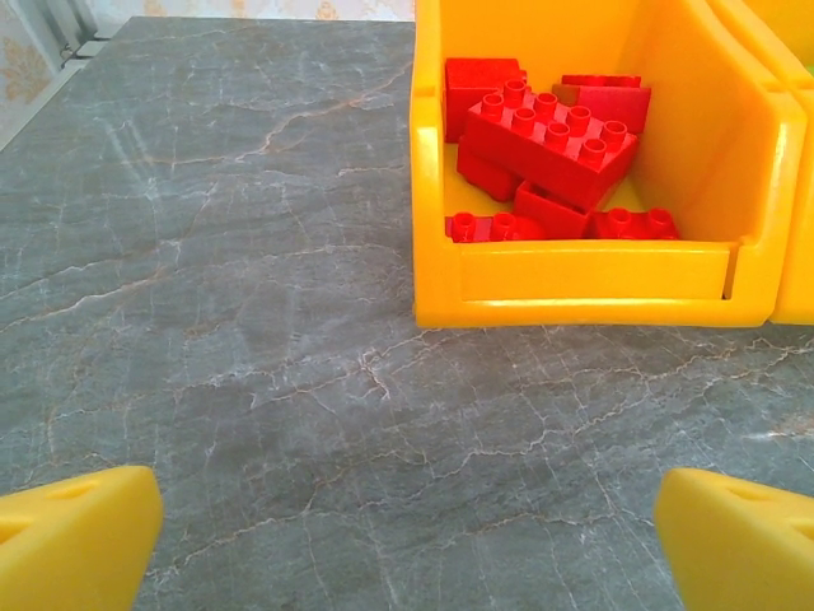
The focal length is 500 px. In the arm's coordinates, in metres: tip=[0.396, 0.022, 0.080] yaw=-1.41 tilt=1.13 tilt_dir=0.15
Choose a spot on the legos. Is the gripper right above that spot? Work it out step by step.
Legos: at (547, 134)
Spot straight below the gripper: (405, 572)
Error right in the picture ≈ 0.058 m
Error up in the picture ≈ 0.149 m
Picture right, in the arm's axes = (cos(yaw), sin(yaw)) = (cos(-1.41), sin(-1.41)) = (0.160, -0.987)
Picture up, in the arm's axes = (-sin(yaw), cos(yaw)) = (0.987, 0.160)
Move = error right * picture right + error up * picture up = 0.058 * (0.160, -0.987) + 0.149 * (0.987, 0.160) = (0.156, -0.033) m
New position = tip + move = (0.396, 0.022) + (0.156, -0.033) = (0.552, -0.011) m
Distance to move = sqrt(0.156^2 + (-0.033)^2) = 0.159 m
Lined up (within 0.02 m)? 0.159 >= 0.02, so no
